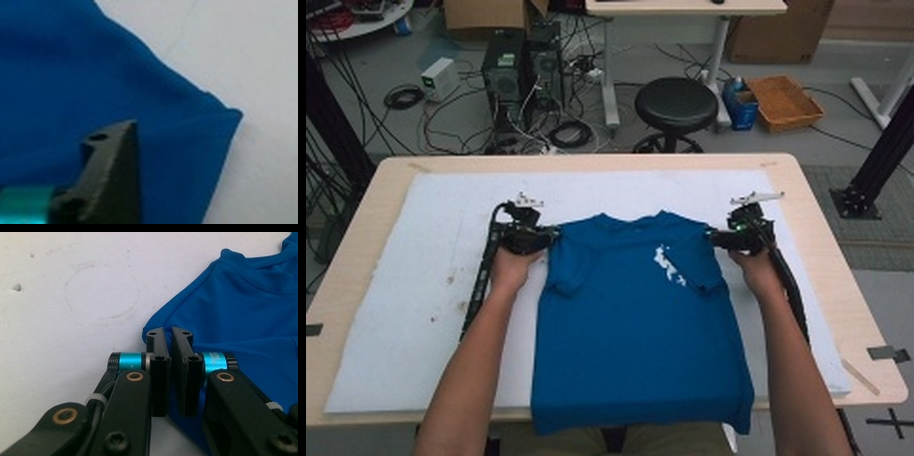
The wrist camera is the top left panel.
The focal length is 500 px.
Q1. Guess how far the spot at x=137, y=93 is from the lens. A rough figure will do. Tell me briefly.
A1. Estimated at 138 mm.

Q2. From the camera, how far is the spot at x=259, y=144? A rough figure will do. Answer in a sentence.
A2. That's 132 mm.

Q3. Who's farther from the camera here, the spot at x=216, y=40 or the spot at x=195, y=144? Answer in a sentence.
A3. I think the spot at x=216, y=40.

